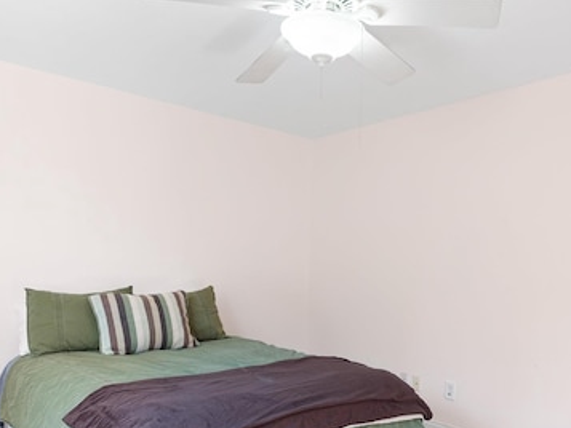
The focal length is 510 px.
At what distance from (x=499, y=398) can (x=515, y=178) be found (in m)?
1.39

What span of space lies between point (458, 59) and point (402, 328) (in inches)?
75.9

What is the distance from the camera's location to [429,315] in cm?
351

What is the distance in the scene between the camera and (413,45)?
104 inches

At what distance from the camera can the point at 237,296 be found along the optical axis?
4161 mm

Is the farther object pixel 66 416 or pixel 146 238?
pixel 146 238

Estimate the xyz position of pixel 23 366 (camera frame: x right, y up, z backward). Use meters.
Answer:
(-1.38, -0.82, -2.75)

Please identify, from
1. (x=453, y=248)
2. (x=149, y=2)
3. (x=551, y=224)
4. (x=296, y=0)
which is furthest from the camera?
(x=453, y=248)

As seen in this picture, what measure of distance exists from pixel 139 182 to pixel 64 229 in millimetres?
606

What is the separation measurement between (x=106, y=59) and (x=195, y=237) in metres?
1.41

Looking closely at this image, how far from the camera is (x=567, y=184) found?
2.84 metres

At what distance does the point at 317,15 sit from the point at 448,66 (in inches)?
53.8

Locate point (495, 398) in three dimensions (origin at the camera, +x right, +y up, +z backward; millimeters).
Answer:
(1336, -1175, -3029)

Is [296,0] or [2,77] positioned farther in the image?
[2,77]

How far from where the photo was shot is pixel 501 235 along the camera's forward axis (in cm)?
313

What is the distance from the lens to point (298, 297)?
179 inches

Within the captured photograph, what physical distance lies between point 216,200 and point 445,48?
2.14 metres

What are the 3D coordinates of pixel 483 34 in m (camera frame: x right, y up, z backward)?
(0.97, 0.86, -2.48)

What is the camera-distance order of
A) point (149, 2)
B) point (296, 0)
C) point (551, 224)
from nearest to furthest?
point (296, 0), point (149, 2), point (551, 224)

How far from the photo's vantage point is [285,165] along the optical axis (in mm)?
4550

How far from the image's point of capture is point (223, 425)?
1728 mm

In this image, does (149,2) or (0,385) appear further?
(0,385)

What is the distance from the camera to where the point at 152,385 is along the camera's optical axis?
6.84 feet
